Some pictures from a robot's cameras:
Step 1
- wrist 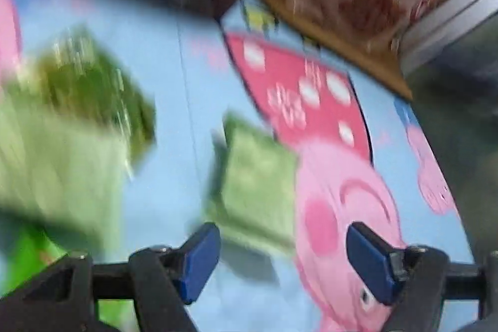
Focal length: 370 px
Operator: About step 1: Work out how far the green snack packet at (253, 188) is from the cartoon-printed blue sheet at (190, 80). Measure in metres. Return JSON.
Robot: {"value_m": 0.091}
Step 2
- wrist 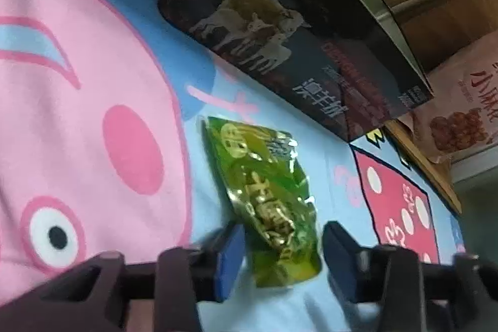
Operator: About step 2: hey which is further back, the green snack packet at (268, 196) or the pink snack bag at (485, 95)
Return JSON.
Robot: {"value": "pink snack bag"}
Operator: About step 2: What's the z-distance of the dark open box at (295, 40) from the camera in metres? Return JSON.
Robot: {"value_m": 0.205}
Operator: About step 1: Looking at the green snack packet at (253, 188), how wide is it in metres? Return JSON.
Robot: {"value_m": 0.055}
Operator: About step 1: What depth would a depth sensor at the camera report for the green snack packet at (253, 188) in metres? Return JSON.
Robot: {"value_m": 0.224}
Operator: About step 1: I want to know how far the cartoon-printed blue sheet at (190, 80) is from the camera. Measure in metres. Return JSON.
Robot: {"value_m": 0.254}
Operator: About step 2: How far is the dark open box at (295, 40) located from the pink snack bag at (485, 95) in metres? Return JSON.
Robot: {"value_m": 0.339}
